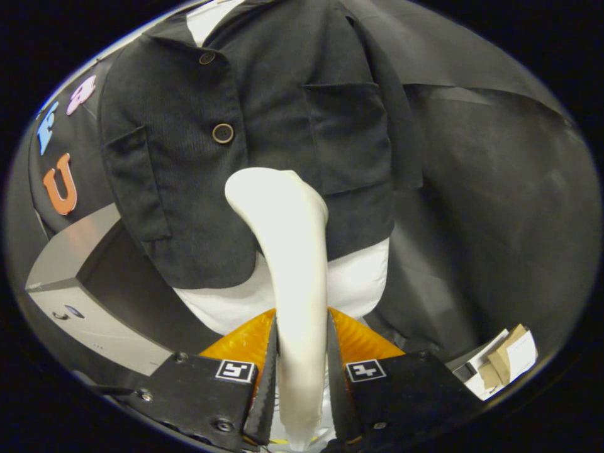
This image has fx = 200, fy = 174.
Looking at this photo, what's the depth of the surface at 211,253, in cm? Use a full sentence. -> Along the camera's viewing axis, the surface at 211,253 is 21.3 cm out.
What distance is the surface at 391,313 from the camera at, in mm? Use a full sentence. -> The estimated depth of the surface at 391,313 from the camera is 1021 mm.
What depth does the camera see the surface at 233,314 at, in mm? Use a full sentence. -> Measured from the camera, the surface at 233,314 is 271 mm away.
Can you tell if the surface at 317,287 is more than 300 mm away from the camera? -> no
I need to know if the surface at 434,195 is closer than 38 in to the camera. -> yes
